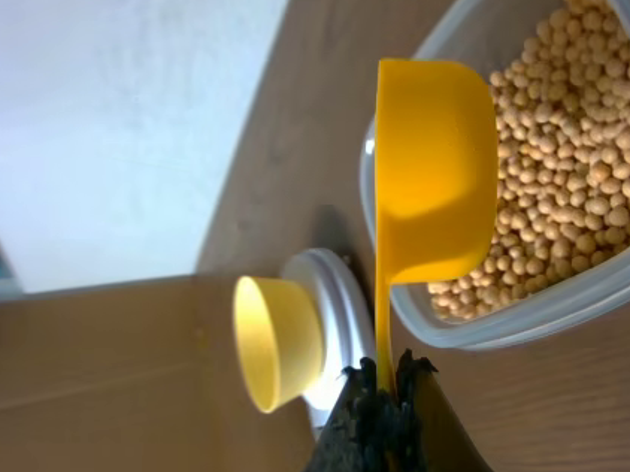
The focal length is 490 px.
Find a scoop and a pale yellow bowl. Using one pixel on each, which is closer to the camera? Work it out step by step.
Scoop: pixel (445, 165), depth ≈ 10.9 cm
Pale yellow bowl: pixel (279, 339), depth ≈ 37.6 cm
Compare the depths: 10.9 < 37.6
Closer: scoop
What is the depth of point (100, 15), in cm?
47.4
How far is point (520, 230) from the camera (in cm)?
19.6
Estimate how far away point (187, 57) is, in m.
0.552
